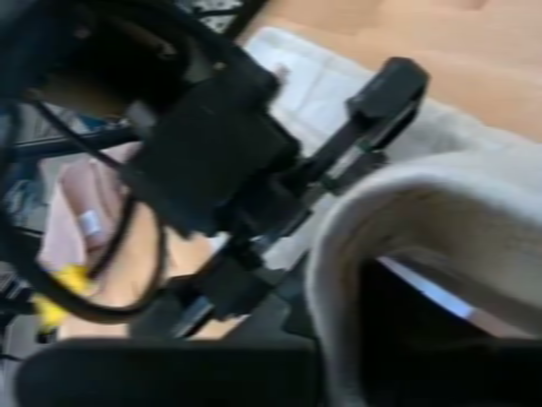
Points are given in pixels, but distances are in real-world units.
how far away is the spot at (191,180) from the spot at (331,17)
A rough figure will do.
about 306 mm
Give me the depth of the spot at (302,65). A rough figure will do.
about 360 mm
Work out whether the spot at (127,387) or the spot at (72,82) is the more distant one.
the spot at (72,82)
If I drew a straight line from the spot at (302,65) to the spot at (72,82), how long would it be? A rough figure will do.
about 257 mm
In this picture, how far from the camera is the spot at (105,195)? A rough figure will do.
about 458 mm
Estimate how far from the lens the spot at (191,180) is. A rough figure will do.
about 135 mm
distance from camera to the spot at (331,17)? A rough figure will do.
about 366 mm
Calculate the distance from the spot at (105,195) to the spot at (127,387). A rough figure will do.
about 461 mm
